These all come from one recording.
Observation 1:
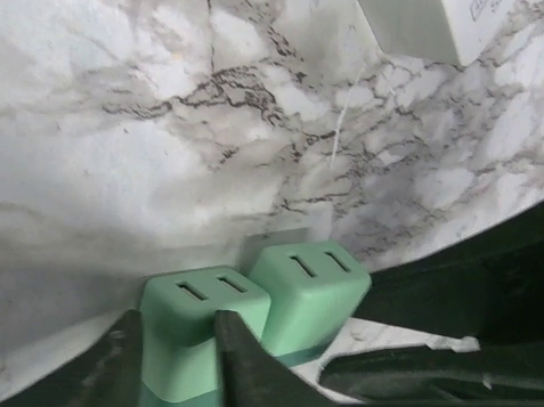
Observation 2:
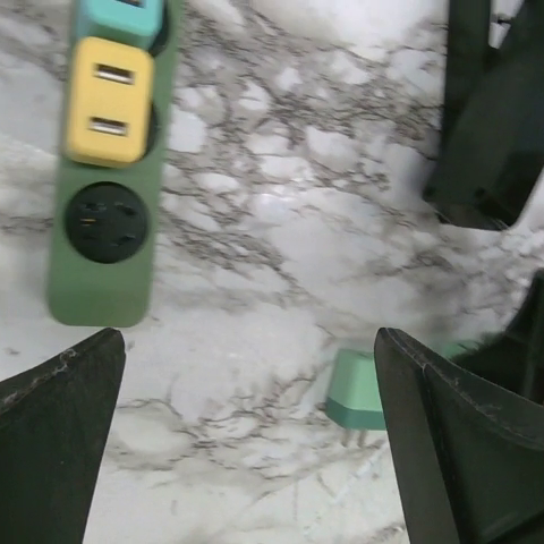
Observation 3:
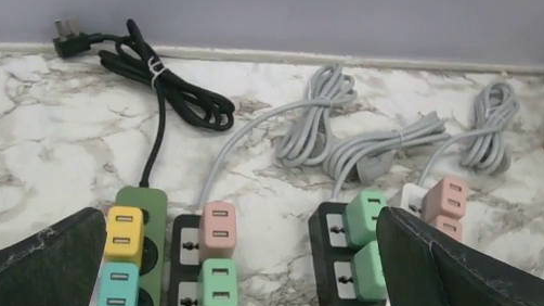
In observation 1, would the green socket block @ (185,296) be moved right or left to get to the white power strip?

right

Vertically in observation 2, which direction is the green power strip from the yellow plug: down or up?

down

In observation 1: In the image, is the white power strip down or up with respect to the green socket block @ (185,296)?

up

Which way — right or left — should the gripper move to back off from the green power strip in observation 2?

right

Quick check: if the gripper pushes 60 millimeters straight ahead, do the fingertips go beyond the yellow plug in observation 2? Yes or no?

No

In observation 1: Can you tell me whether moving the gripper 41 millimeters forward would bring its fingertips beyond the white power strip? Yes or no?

No

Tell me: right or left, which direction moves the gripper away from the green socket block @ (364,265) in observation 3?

left

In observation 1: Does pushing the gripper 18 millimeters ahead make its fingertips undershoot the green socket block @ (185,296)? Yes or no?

No

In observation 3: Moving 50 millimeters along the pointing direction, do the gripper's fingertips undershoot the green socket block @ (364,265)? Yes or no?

Yes

